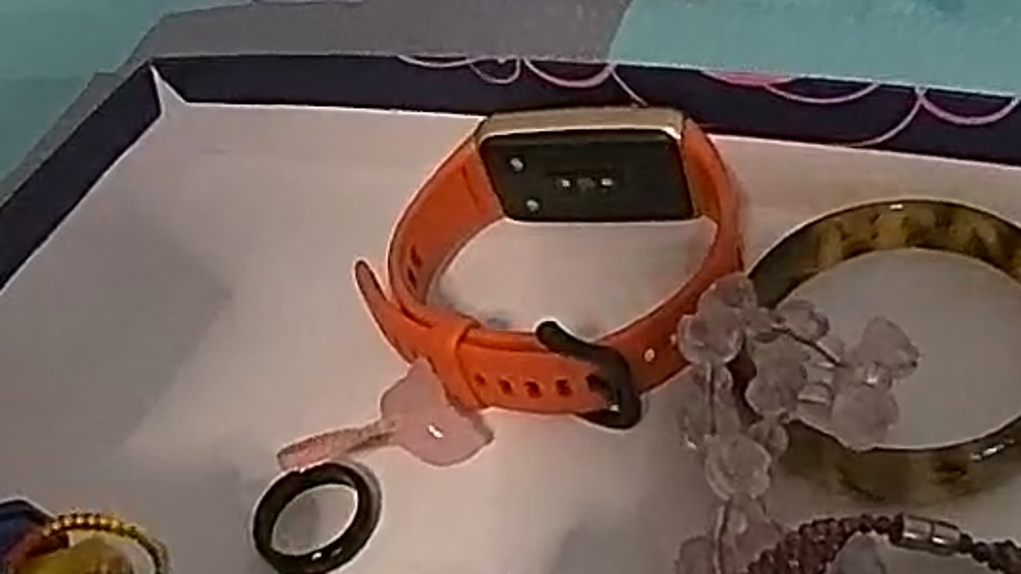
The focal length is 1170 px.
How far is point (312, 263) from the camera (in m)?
0.250
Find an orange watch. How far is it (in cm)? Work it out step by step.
Position in the image: (531, 166)
Endpoints: (454, 399), (680, 115)
Apparent size = sqrt((680 - 454)**2 + (399 - 115)**2) = 363 px
Physical size ~ 6.7 cm
Distance = focal length * physical size / apparent size = 1170 * 6.7 / 363 = 21.6 cm
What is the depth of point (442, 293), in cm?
23.1
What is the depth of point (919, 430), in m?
0.177
